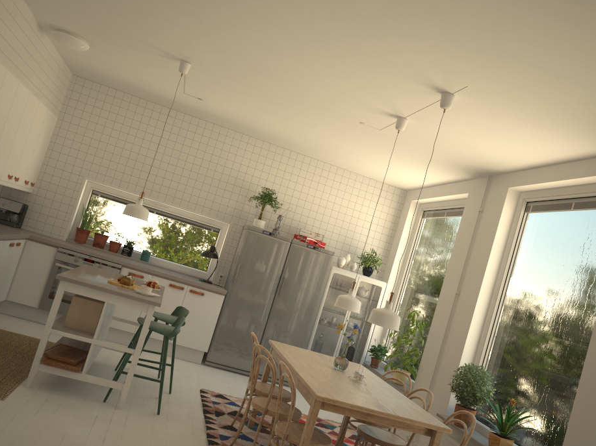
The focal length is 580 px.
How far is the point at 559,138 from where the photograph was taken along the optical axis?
4205 mm

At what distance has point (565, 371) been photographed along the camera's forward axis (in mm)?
4231

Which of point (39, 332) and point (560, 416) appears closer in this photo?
point (560, 416)

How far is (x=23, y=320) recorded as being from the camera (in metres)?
6.43

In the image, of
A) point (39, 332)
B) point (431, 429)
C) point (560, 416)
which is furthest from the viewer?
point (39, 332)

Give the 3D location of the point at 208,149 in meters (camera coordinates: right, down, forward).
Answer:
(-1.14, -0.94, 7.43)

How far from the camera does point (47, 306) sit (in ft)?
21.2

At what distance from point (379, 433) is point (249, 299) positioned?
3000 millimetres

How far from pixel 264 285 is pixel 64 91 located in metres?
3.35

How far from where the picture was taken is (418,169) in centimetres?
651

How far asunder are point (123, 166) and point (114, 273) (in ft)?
6.60

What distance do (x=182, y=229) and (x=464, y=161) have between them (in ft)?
12.2

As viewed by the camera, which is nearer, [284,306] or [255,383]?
[255,383]

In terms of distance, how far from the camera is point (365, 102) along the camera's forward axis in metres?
4.74

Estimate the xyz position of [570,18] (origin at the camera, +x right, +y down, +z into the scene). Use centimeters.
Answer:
(126, -95, 265)

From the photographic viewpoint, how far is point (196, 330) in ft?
22.4

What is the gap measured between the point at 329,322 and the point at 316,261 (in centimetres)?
80

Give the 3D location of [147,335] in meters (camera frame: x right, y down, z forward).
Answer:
(-1.34, 1.01, 5.18)

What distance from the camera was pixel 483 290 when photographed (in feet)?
17.7

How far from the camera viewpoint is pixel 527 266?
508 centimetres

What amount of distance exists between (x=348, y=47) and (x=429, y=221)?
4.07 m

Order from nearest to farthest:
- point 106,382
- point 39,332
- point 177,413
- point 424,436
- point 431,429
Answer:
point 431,429 < point 106,382 < point 177,413 < point 424,436 < point 39,332
